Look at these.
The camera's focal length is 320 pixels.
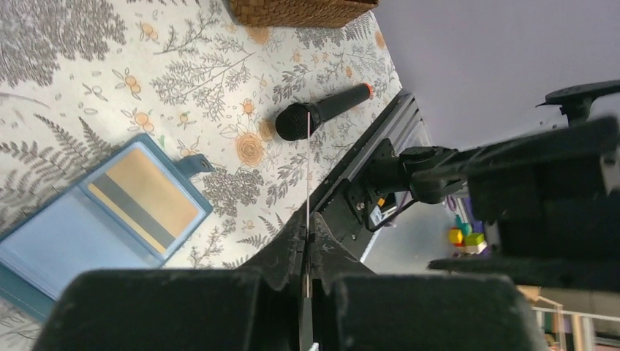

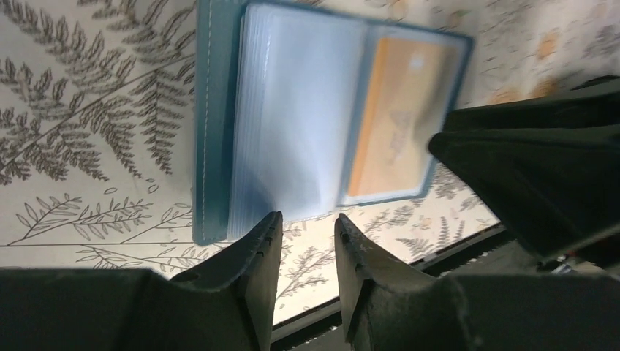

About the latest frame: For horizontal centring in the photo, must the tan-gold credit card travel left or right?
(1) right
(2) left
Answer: 2
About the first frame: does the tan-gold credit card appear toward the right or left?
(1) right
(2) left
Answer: 2
